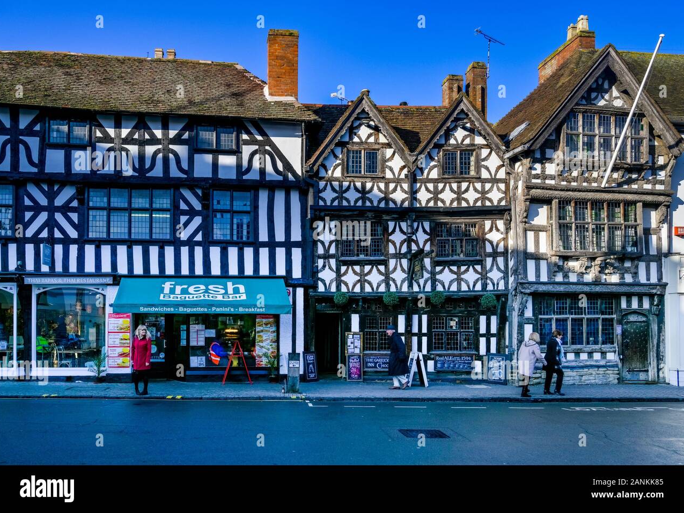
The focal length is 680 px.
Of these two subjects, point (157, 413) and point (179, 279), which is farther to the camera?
point (179, 279)

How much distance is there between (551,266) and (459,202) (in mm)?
3294

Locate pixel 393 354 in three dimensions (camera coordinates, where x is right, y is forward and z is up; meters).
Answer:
(1.36, 18.02, -2.59)

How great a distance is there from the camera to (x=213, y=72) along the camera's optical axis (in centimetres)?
2162

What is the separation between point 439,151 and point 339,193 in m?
3.31

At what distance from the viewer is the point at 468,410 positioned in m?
14.3

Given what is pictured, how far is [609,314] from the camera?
20.7 metres

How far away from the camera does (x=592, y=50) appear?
22.6 meters

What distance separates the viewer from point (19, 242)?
1853 centimetres

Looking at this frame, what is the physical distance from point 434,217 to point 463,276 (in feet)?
6.45

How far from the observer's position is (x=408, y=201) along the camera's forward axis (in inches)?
802

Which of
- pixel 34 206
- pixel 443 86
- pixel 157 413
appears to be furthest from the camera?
pixel 443 86

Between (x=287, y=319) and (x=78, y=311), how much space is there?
5784 millimetres

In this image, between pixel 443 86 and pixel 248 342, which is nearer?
pixel 248 342

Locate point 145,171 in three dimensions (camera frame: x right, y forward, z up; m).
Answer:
(-5.50, 19.19, 2.38)

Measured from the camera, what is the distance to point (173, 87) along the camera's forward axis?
2048cm

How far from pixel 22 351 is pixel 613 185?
57.6 ft

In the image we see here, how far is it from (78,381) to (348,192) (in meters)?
9.22

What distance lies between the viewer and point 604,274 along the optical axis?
20550 mm

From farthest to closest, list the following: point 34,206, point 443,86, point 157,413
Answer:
point 443,86 > point 34,206 > point 157,413

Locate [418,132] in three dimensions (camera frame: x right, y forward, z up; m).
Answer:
(2.45, 21.97, 3.99)

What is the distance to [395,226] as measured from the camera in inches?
802
